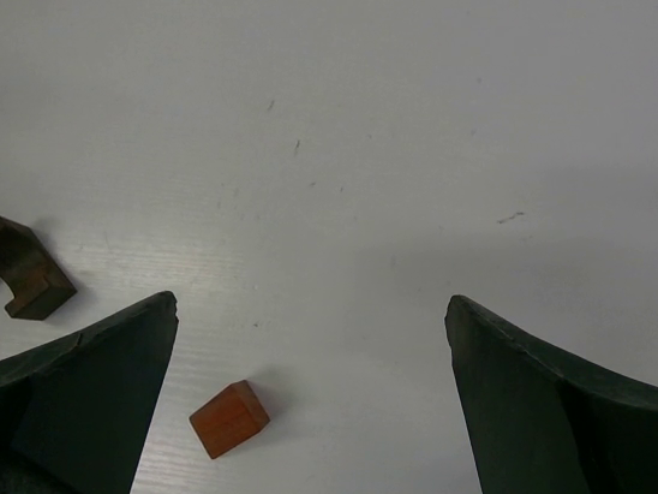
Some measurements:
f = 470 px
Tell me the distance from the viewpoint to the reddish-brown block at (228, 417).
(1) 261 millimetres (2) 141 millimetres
1
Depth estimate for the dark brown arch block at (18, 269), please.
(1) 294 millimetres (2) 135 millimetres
1
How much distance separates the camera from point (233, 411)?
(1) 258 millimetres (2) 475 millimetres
1
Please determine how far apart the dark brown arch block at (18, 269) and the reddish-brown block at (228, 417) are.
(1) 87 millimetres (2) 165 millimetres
2
